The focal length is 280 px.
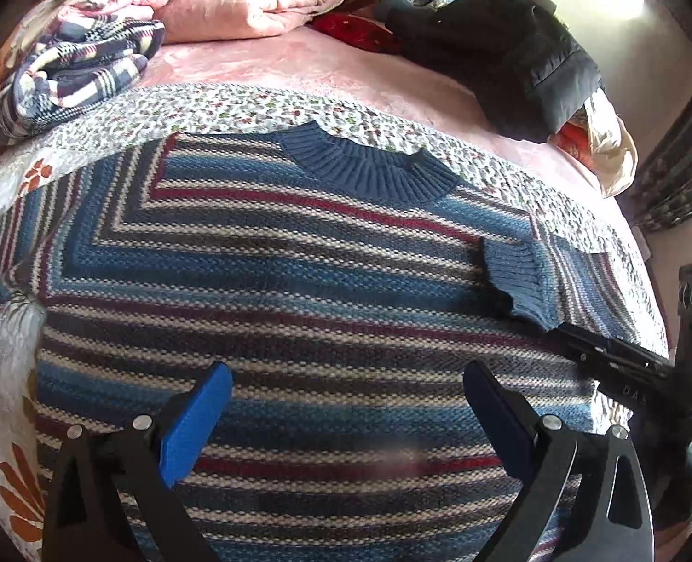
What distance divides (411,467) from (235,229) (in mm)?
206

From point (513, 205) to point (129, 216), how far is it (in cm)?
42.2

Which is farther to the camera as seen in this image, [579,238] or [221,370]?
[579,238]

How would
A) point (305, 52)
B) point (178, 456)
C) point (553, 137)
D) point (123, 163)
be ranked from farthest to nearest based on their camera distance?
point (553, 137) > point (305, 52) > point (123, 163) > point (178, 456)

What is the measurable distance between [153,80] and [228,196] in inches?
14.06

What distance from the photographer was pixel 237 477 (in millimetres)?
125

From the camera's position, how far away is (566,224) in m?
0.335

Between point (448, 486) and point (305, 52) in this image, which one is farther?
point (305, 52)

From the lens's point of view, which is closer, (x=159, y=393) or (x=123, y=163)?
(x=159, y=393)

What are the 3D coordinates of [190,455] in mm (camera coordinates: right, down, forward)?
(-50, 56, 68)

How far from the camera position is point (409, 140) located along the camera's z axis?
32.3cm

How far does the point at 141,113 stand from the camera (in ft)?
0.805

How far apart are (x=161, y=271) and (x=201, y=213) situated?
0.055m

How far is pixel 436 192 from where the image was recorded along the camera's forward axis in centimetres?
26.3

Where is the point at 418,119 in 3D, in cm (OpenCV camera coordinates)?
(10.7, -24.1, 36.3)

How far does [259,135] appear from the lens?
239 mm

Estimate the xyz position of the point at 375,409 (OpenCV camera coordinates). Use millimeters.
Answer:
(18, 79, 162)

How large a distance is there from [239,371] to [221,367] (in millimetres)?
53

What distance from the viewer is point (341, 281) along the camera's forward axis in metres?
0.197

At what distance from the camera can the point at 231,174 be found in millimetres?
216

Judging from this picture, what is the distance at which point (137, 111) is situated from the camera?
246mm

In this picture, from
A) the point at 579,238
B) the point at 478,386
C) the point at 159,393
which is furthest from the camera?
the point at 579,238

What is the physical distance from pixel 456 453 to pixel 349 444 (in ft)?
0.261
